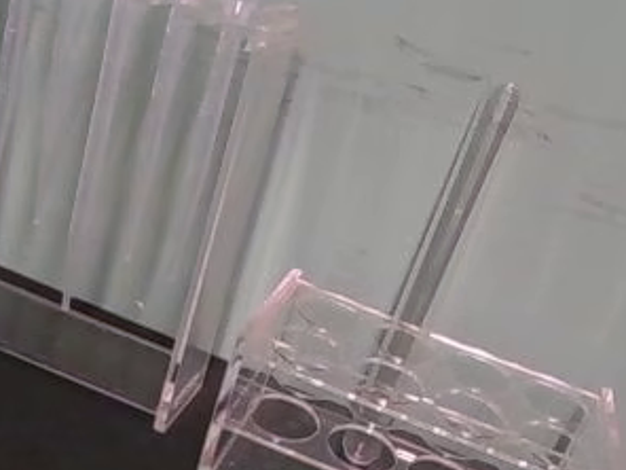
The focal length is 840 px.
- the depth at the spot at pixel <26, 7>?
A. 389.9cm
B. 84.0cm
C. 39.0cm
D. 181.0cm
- C
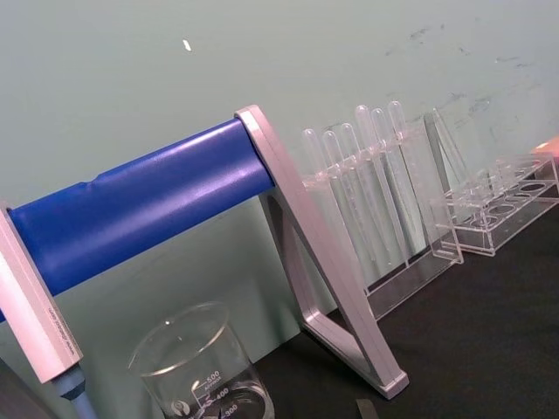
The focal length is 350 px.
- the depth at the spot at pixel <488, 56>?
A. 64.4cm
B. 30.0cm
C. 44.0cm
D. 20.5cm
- A
